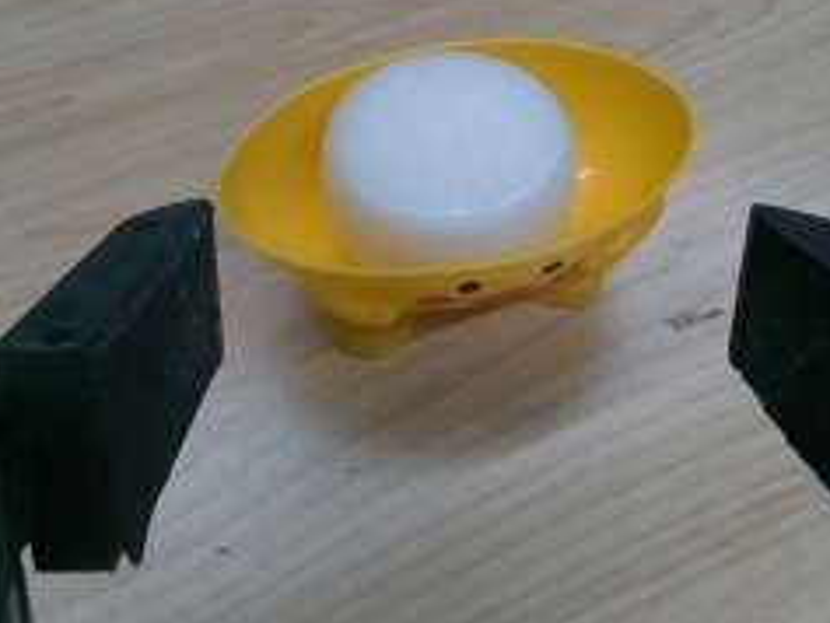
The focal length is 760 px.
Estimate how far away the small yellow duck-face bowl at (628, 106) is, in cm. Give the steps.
Actual size ≈ 12.3 cm
Edge pixels: (245, 241), (693, 126)
Size in pixels = √((693 − 245)² + (241 − 126)²) = 463 px
Depth = focal length × actual size / size in pixels = 760 × 12.3 / 463 = 20.2 cm
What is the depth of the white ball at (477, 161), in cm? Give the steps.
Actual size ≈ 6.2 cm
Edge pixels: (323, 161), (572, 161)
Size in pixels = 572 − 323 = 249 px
Depth = focal length × actual size / size in pixels = 760 × 6.2 / 249 = 18.9 cm
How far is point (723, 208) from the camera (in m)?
0.26
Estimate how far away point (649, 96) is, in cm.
21.6
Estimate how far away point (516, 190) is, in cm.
18.3
